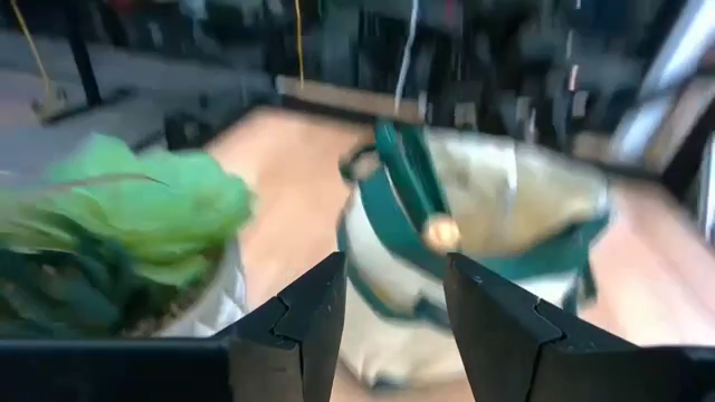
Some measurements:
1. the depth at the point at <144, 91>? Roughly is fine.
293 cm.
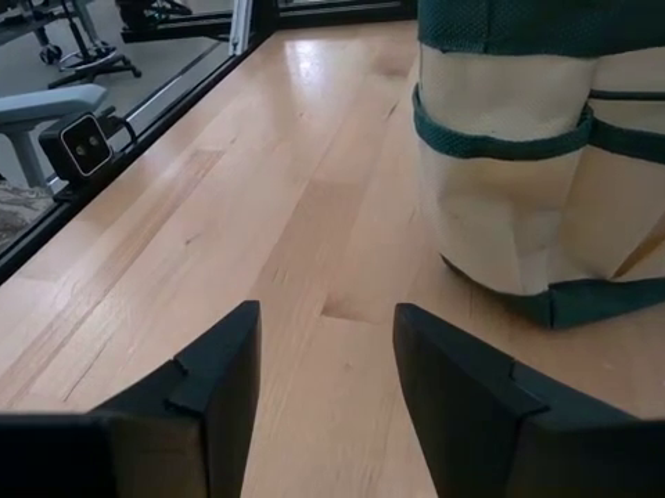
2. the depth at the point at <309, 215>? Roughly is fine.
32 cm.
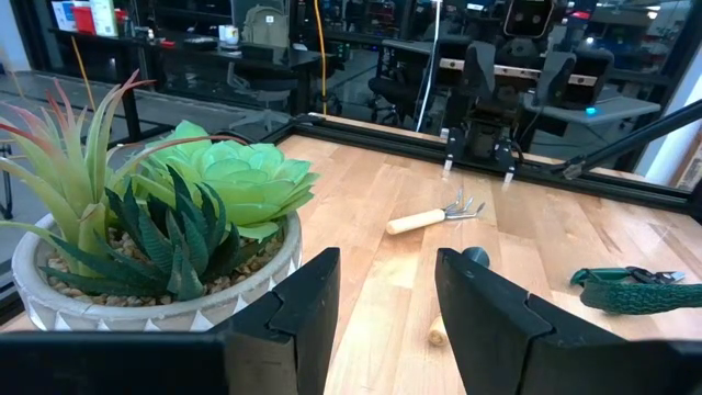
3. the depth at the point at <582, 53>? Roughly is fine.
38 cm.
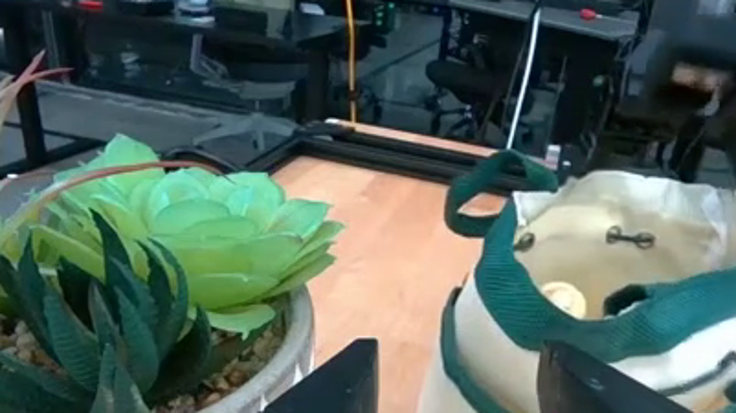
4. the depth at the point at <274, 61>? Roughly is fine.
274 cm.
